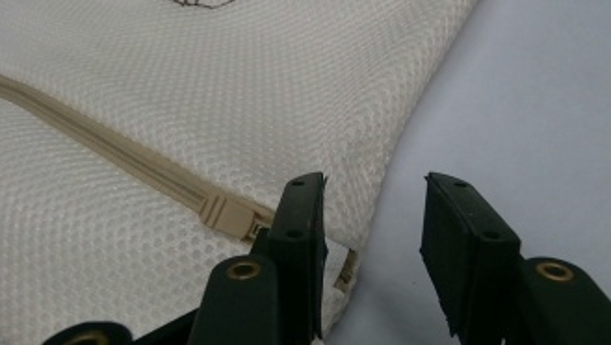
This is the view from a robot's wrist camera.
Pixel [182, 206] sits 0.135 meters from the camera.
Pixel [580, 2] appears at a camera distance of 0.179 meters.
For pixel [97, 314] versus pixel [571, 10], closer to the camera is pixel [97, 314].
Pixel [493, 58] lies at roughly 0.169 meters from the camera.
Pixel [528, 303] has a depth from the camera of 0.061 meters.
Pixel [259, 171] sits 0.142 meters from the camera.
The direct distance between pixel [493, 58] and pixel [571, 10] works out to 0.049 meters.
